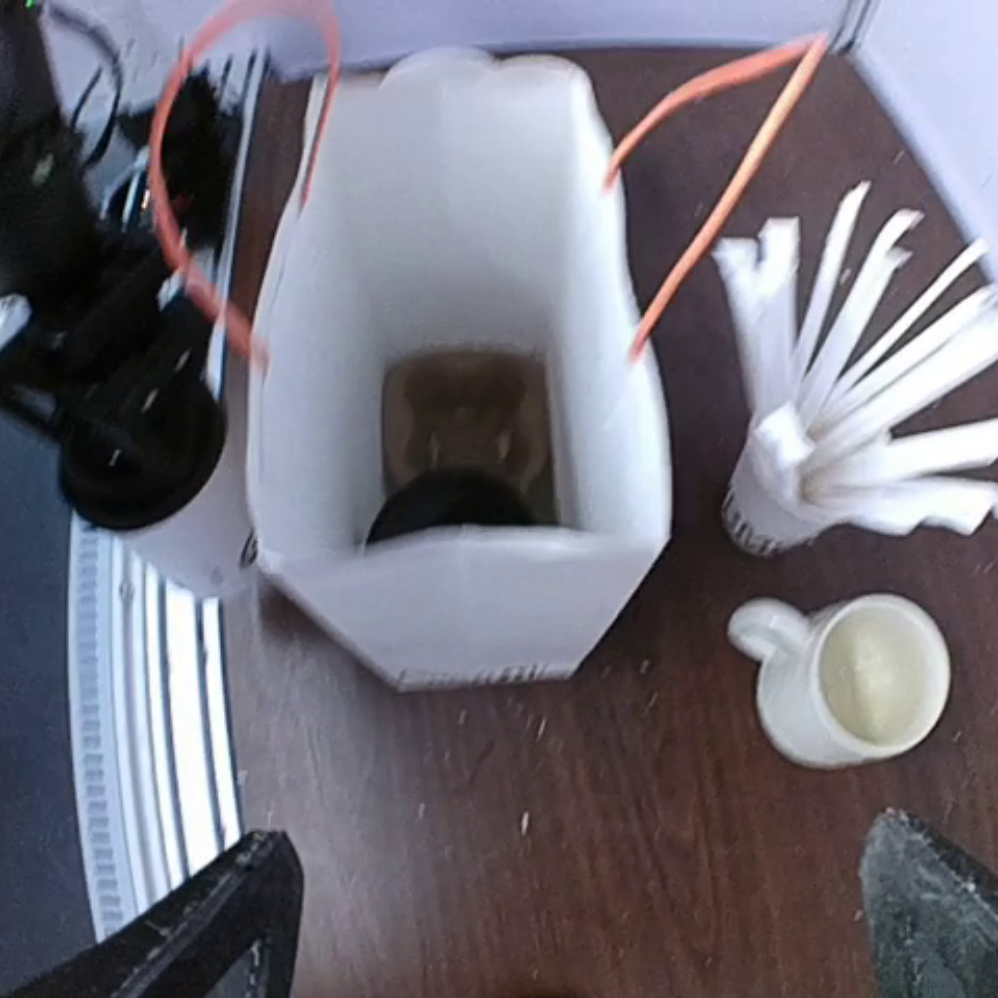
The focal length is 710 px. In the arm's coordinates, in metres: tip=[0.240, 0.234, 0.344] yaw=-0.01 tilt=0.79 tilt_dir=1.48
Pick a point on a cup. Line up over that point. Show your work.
Cup: pixel (855, 674)
Where the gripper would land: (538, 787)
Error right in the picture ~ 0.209 m
Error up in the picture ~ 0.062 m
Picture right, in the arm's axes = (cos(yaw), sin(yaw)) = (cos(-0.01), sin(-0.01)) = (1.000, -0.010)
Picture up, in the arm's axes = (-sin(yaw), cos(yaw)) = (0.010, 1.000)
Move = error right * picture right + error up * picture up = 0.209 * (1.000, -0.010) + 0.062 * (0.010, 1.000) = (0.210, 0.060) m
Goal = tip + move = (0.240, 0.234) + (0.210, 0.060) = (0.450, 0.294) m
Distance to move = sqrt(0.210**2 + 0.060**2) = 0.218 m
Lined up to begin with (within 0.02 m)? 0.218 >= 0.02, so no
